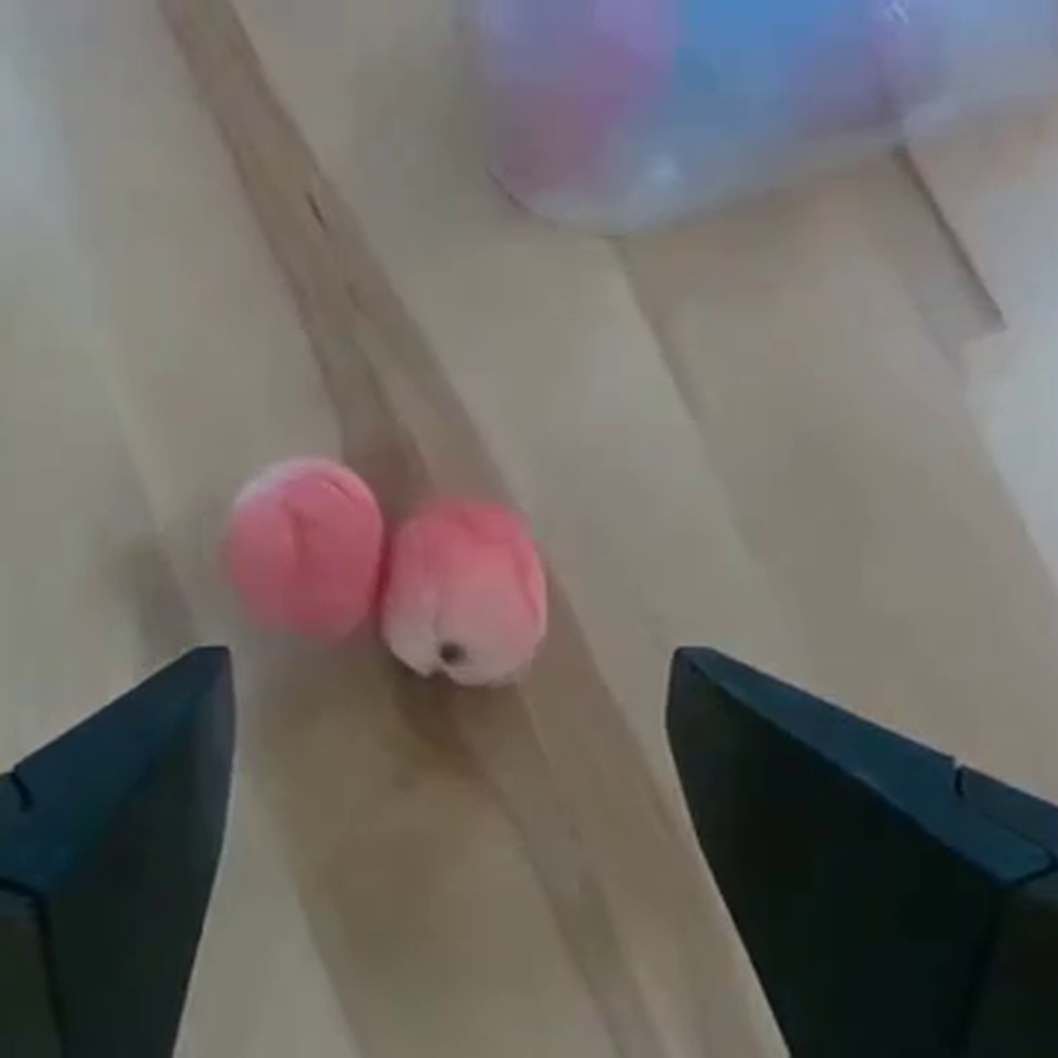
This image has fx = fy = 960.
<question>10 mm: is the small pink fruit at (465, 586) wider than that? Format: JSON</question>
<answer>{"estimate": true}</answer>
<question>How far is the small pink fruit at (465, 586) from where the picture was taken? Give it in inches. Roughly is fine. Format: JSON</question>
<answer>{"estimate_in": 5}</answer>
